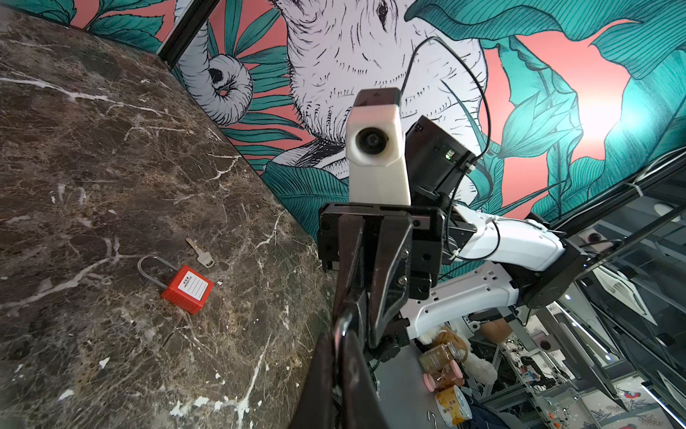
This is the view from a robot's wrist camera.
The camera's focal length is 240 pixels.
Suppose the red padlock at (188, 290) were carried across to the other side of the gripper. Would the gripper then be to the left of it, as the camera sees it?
Yes.

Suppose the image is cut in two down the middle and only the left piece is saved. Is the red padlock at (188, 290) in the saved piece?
Yes.

